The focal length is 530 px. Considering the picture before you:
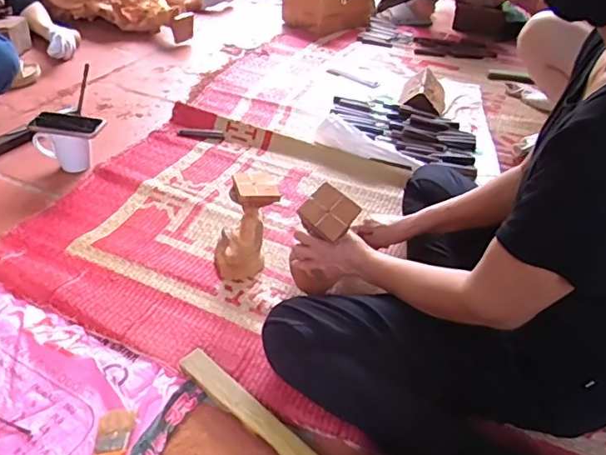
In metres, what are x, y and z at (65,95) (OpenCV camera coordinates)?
(-0.660, -0.366, 1.457)

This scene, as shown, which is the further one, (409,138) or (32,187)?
(409,138)

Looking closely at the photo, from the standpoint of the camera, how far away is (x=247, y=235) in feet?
3.05

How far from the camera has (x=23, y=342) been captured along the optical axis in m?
0.79

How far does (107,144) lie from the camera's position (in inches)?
50.21

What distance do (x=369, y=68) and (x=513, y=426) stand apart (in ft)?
4.28

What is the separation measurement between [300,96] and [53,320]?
1011mm

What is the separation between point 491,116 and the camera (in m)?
1.56

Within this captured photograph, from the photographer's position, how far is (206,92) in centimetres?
154.3

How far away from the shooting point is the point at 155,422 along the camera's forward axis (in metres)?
0.70

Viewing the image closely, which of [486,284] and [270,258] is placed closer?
[486,284]

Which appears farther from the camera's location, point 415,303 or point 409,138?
point 409,138

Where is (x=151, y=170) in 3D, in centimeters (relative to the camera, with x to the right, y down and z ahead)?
(-34.8, -13.1, 120.9)

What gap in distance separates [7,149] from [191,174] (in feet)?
1.38

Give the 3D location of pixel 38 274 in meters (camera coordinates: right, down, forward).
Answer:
(-0.455, 0.081, 0.905)

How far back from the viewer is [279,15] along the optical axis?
2.15 m

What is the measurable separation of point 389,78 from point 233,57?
0.53 m

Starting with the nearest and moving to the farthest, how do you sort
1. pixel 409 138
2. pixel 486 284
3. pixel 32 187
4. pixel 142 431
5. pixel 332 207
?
pixel 486 284 < pixel 142 431 < pixel 332 207 < pixel 32 187 < pixel 409 138

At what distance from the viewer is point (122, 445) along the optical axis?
0.67m

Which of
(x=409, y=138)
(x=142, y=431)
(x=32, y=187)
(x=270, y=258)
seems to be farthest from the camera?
(x=409, y=138)

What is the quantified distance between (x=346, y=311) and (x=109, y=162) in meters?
0.76

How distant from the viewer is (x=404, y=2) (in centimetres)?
211.9

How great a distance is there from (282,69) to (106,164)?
73.9cm
